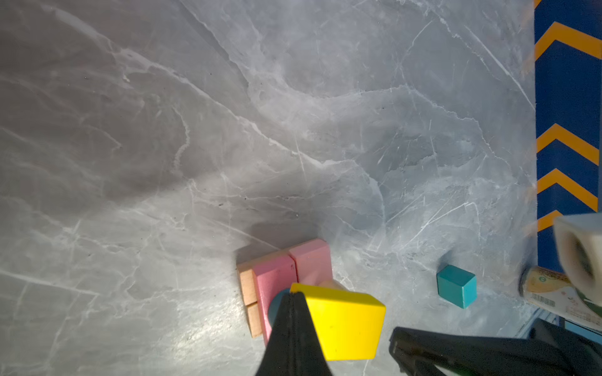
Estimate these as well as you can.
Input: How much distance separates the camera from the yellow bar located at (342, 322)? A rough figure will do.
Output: approx. 11 centimeters
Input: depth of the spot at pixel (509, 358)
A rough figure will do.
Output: approx. 11 centimeters
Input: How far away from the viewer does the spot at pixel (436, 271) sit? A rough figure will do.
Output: approx. 27 centimeters
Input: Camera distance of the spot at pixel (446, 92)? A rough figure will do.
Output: approx. 25 centimeters
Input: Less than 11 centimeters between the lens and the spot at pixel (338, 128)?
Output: no
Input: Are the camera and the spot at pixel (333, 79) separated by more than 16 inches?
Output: no
